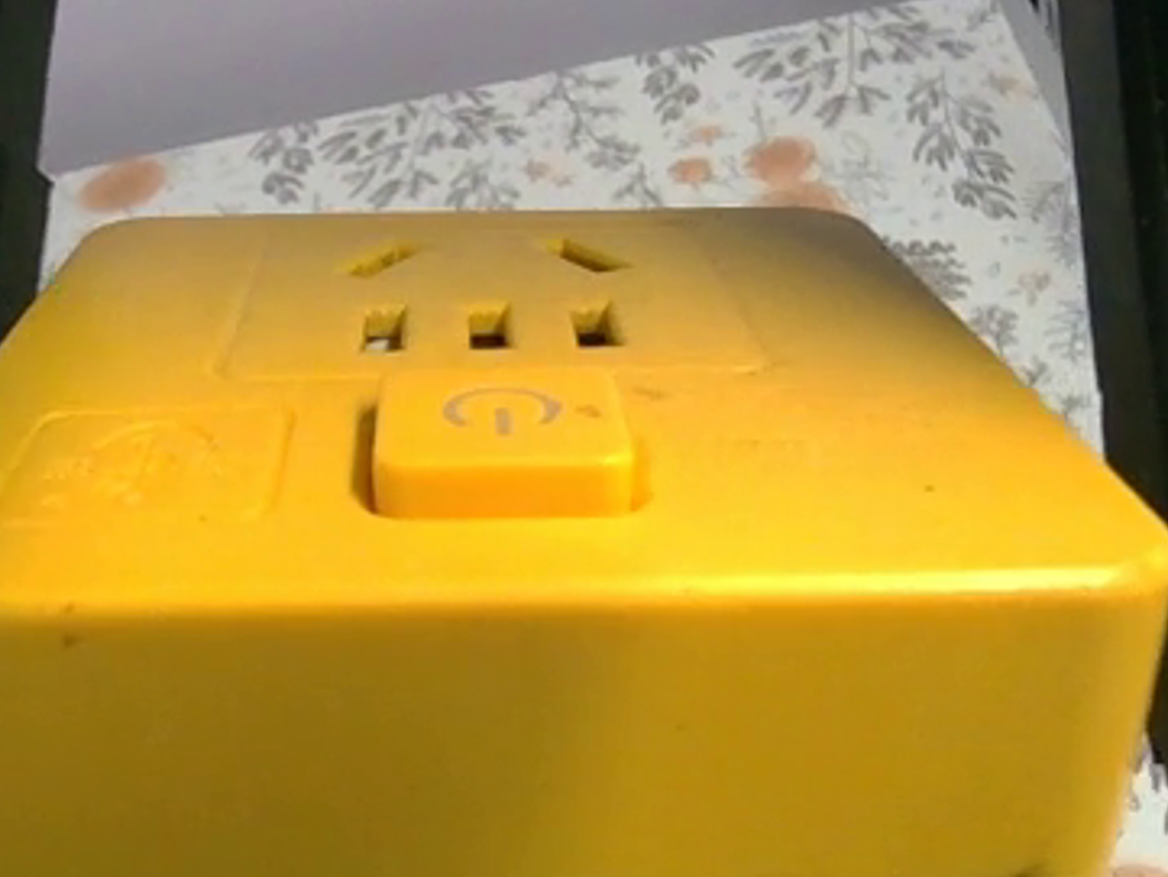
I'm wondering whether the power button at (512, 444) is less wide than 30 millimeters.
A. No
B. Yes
B
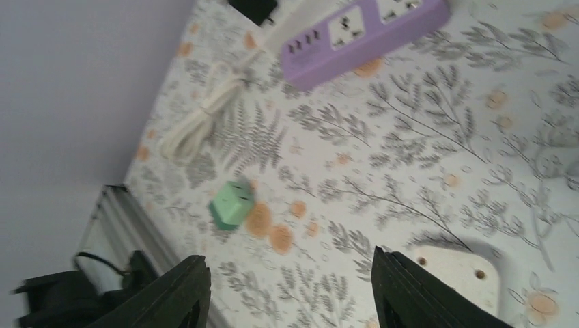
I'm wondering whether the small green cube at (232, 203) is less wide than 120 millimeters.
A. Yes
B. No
A
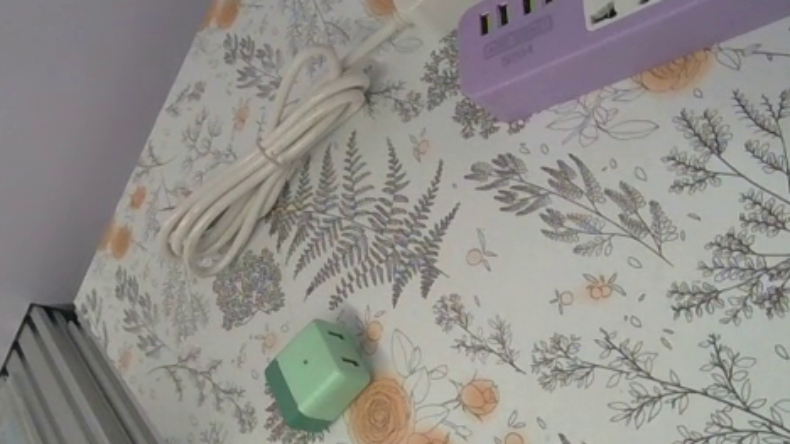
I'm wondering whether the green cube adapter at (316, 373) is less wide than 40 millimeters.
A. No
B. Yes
A
